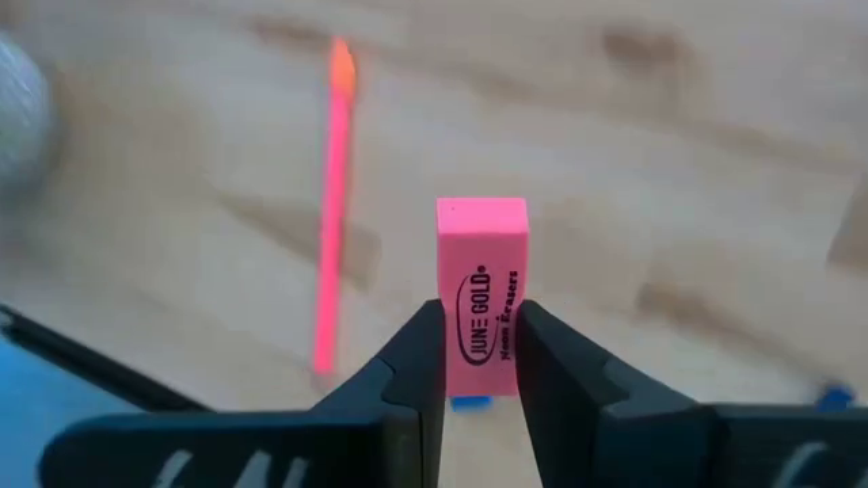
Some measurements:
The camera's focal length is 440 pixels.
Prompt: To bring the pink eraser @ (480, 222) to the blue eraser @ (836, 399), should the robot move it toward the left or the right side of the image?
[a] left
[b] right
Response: b

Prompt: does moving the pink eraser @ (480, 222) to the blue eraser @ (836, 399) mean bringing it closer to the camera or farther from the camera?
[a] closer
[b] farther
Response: b

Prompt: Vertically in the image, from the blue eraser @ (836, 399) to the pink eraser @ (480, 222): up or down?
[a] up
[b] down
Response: a

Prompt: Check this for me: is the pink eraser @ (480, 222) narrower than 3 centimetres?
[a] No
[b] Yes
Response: b

